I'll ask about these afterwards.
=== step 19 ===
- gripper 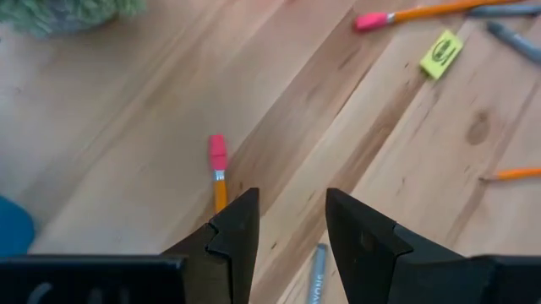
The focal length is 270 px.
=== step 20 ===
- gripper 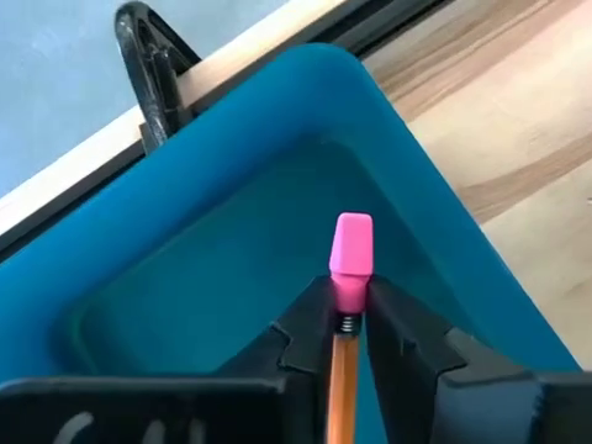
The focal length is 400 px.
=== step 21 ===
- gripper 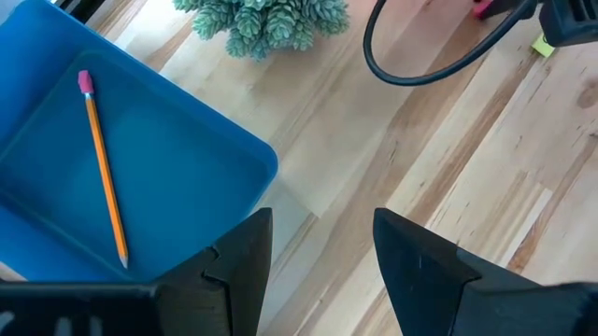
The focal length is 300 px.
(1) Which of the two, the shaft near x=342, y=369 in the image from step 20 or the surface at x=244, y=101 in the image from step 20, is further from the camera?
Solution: The surface at x=244, y=101 in the image from step 20.
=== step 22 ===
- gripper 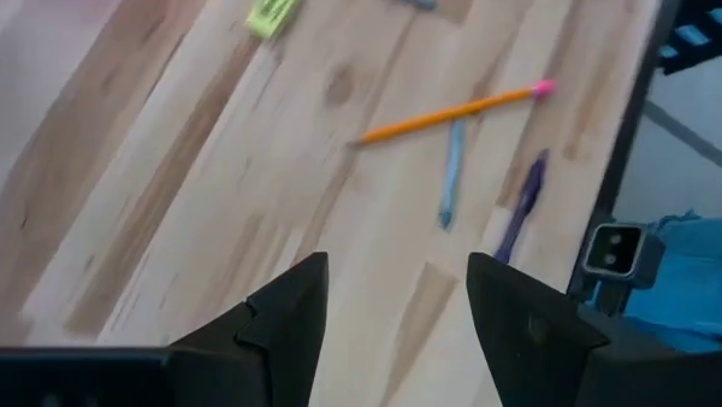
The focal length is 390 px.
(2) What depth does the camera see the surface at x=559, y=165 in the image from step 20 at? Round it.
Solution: Approx. 17cm.
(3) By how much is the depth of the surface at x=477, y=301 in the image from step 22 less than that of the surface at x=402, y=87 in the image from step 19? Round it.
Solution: 13cm.
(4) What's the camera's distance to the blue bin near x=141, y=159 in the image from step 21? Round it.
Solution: Approx. 30cm.
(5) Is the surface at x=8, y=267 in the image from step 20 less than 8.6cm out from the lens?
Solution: No.
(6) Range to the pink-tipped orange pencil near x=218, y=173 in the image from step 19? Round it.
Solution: Approx. 19cm.
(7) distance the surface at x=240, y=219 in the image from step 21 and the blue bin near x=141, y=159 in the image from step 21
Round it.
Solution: Approx. 12cm.
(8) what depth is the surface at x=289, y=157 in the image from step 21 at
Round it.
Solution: Approx. 30cm.
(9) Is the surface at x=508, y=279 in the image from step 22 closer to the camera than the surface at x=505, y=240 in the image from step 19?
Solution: Yes.
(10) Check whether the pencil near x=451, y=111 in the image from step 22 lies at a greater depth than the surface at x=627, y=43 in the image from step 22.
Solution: No.
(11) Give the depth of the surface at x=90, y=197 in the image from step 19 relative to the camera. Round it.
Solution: Approx. 18cm.
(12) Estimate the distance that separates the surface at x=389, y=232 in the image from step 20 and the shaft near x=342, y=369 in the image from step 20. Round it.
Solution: Approx. 9cm.
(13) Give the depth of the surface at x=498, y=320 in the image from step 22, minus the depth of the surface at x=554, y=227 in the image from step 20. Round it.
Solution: -8cm.
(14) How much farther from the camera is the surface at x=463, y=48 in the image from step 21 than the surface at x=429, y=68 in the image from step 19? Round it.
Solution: 9cm.
